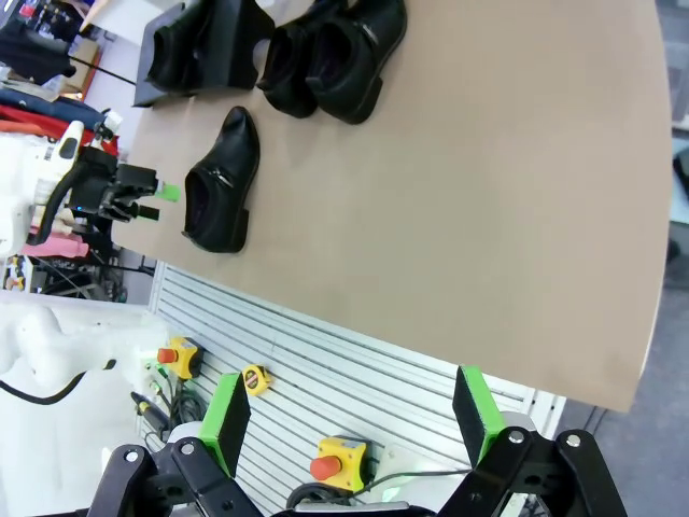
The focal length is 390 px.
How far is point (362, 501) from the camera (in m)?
0.586
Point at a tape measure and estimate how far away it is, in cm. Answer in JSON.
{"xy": [256, 379], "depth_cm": 74.4}
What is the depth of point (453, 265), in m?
0.439
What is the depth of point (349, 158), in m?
0.539
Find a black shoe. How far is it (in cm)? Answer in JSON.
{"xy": [355, 43], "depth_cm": 45.6}
